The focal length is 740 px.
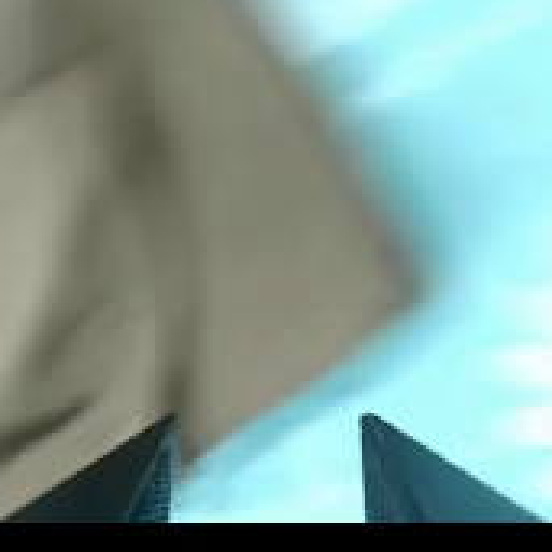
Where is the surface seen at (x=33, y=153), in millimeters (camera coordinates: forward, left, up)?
(323, 106, 54)

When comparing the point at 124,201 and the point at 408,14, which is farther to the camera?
the point at 124,201

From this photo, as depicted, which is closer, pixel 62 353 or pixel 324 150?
pixel 324 150

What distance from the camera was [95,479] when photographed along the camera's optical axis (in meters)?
0.147

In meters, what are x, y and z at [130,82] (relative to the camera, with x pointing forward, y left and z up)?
(0.279, 0.055, 0.073)

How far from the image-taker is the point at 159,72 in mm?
271

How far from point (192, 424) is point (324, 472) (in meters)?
0.065

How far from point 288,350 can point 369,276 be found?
1.88 inches

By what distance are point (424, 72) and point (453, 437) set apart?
0.119 m

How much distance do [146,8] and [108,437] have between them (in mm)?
200

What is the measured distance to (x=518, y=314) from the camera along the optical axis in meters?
0.223

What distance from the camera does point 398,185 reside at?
23.1 cm

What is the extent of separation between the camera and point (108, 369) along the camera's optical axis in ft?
1.126

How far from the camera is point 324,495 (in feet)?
0.946

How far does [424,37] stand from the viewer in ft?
0.701

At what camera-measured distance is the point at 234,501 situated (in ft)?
1.044

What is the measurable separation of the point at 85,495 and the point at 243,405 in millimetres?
161

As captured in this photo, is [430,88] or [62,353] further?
[62,353]

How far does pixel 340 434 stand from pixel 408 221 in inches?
3.48

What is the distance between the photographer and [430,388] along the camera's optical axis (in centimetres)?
24.8

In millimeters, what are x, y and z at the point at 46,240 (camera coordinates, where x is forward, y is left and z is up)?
(336, 105, 16)
